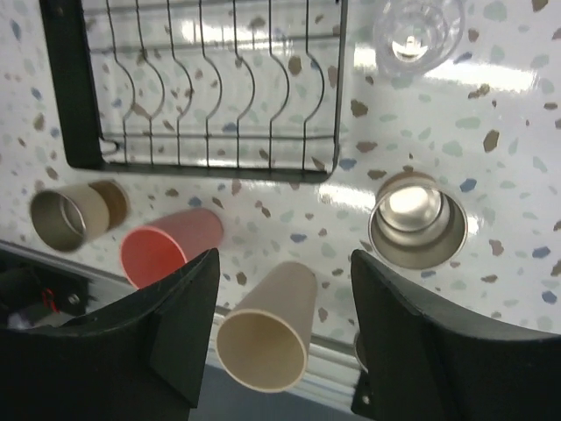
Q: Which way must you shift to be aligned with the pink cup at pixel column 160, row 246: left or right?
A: Left for the pink cup at pixel column 160, row 246.
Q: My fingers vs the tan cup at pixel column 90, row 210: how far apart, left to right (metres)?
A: For the tan cup at pixel column 90, row 210: 0.221 metres to the left.
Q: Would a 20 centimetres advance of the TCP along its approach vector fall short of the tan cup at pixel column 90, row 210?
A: Nope
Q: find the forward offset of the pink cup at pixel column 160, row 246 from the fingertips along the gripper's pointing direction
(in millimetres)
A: About 136 millimetres.
